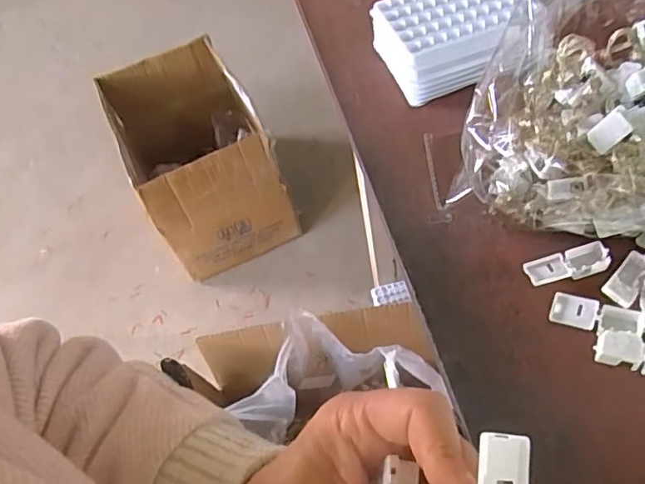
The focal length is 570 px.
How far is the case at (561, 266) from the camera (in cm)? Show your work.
Edge pixels: (528, 279), (610, 253)
Actual span ≈ 5.8 cm
Span in the image = sqrt((610 - 528)^2 + (279 - 253)^2) = 86 px
Depth = focal length * actual span / span in the image = 570 * 5.8 / 86 = 38.4 cm
